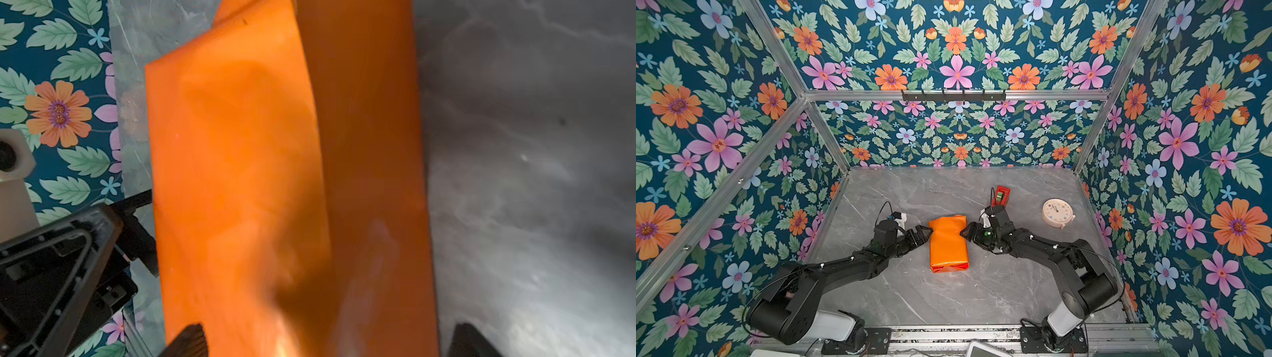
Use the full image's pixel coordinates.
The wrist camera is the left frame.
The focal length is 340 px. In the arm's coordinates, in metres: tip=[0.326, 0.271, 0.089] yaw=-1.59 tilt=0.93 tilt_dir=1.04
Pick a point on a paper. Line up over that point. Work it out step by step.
Paper: at (265, 143)
Spot straight below the gripper: (347, 326)
Gap right in the image ≈ -0.022 m
Gap up in the image ≈ 0.051 m
Image right, in the arm's axes = (cos(yaw), sin(yaw)) = (cos(-1.59), sin(-1.59)) = (-0.019, -1.000)
Image up, in the arm's axes = (-sin(yaw), cos(yaw)) = (1.000, -0.019)
Move = gap right × image right + gap up × image up = -0.022 × (-0.019, -1.000) + 0.051 × (1.000, -0.019) = (0.051, 0.021) m
Target = tip + move = (0.326, 0.271) + (0.051, 0.021) = (0.377, 0.292) m
Distance to move = √(0.051² + 0.021²) = 0.055 m
Lined up before the move (within 0.02 m)? 0.055 ≥ 0.02, so no
